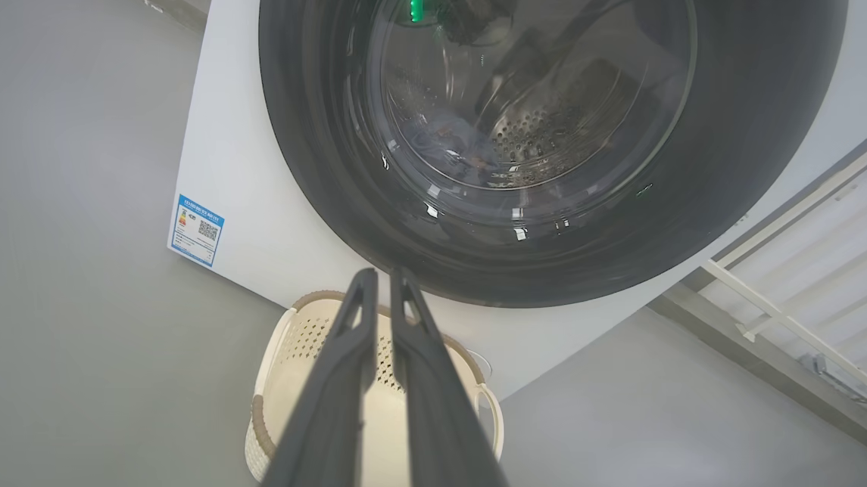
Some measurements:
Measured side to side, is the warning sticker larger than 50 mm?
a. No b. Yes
b.

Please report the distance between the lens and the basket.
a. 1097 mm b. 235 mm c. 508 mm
c.

